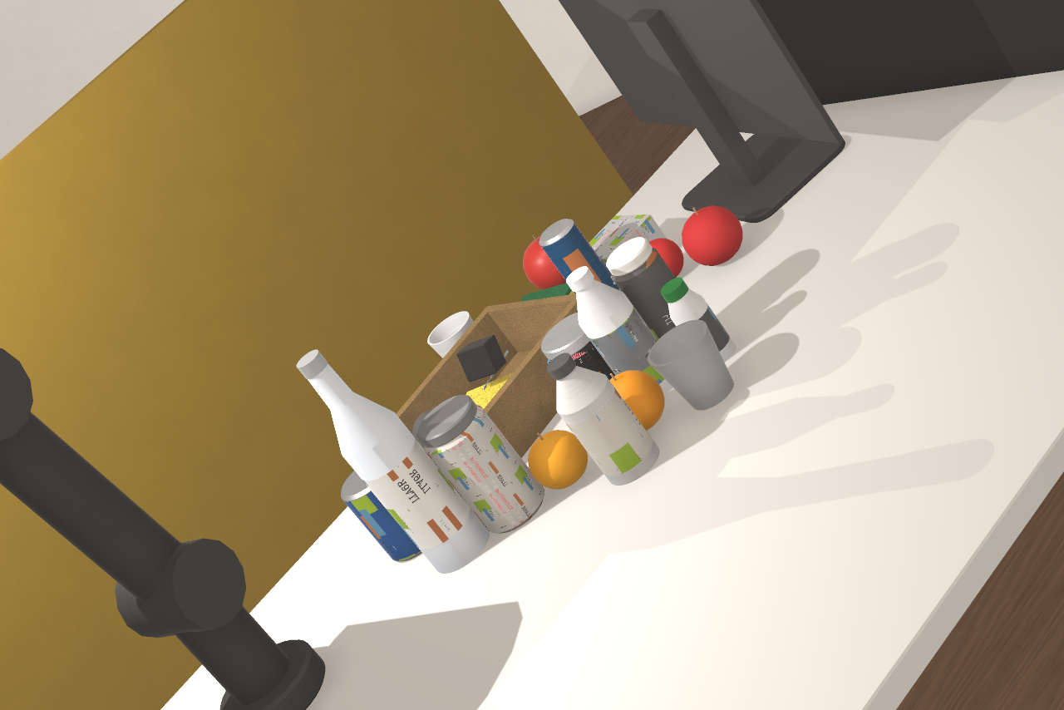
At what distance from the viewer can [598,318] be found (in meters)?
2.13

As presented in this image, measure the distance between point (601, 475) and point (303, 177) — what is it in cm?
85.3

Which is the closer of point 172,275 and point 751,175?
point 751,175

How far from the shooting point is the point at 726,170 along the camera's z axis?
98.34 inches

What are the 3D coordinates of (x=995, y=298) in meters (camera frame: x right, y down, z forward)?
(0.476, -0.059, 1.922)

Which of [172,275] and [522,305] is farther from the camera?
[172,275]

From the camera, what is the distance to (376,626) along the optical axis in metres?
2.15

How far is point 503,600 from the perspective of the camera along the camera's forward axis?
6.646 feet

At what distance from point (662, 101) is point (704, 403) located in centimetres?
63.5

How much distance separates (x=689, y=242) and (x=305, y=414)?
2.332 ft

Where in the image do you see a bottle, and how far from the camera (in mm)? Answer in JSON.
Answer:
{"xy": [613, 326], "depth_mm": 2137}

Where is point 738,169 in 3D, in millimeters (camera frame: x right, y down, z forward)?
(272, -245, 2462)

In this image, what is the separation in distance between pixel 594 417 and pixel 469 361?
369 millimetres

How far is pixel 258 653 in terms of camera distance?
2085 millimetres

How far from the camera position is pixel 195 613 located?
2014 millimetres

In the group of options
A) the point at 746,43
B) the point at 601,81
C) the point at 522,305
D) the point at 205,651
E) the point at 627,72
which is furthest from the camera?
the point at 601,81

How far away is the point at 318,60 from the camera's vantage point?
2758mm

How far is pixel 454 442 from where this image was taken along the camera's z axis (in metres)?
2.08
